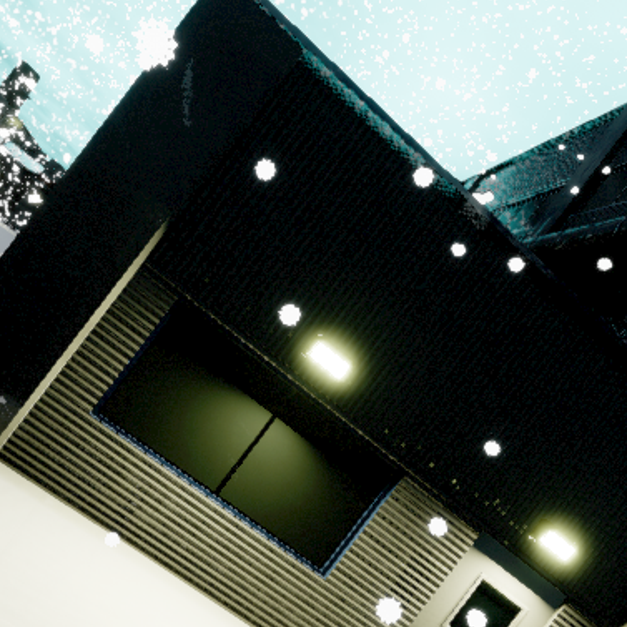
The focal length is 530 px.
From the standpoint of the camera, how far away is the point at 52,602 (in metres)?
3.27

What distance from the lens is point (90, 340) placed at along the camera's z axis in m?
4.95

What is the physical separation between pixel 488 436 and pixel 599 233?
7013 mm

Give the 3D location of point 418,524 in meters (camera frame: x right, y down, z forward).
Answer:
(1.15, 2.38, 5.86)

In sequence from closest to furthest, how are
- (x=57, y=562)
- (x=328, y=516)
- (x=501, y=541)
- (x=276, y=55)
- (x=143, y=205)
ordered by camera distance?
(x=57, y=562) < (x=143, y=205) < (x=276, y=55) < (x=328, y=516) < (x=501, y=541)

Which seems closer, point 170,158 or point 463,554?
point 170,158

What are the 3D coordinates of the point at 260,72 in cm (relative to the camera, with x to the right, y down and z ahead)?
(-53, -219, 526)

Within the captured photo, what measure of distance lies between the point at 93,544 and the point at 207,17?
4911 mm

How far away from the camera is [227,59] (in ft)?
17.0

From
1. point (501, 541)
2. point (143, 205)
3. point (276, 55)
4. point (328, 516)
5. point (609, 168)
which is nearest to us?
point (143, 205)

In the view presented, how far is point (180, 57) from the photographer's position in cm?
506

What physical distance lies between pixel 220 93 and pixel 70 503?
417 centimetres

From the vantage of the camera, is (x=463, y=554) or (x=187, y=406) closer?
(x=187, y=406)

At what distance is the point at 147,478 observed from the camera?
5.06 m

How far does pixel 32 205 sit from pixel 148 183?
3151 inches

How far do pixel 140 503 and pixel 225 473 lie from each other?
0.93m

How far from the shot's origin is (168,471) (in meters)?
5.12

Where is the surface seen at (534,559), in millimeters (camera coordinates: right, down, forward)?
(2562, 2908, 6256)

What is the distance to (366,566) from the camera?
18.6 ft

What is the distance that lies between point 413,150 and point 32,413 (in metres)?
4.51

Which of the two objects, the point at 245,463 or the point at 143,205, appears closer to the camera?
the point at 143,205

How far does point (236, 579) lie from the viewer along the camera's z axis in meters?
5.28

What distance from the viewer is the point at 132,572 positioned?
4489mm
